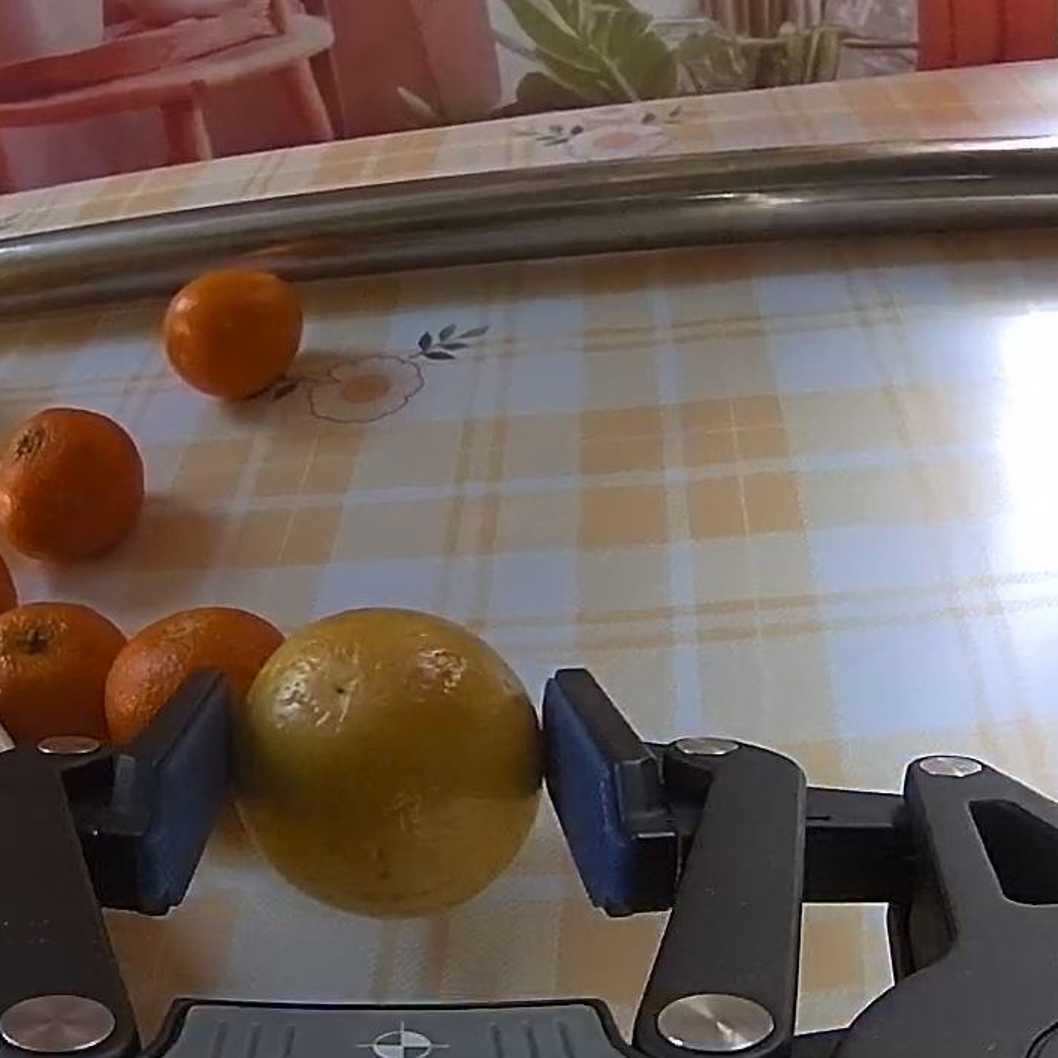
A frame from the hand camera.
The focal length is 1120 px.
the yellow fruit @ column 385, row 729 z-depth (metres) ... 0.123
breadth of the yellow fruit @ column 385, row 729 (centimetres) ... 3.6
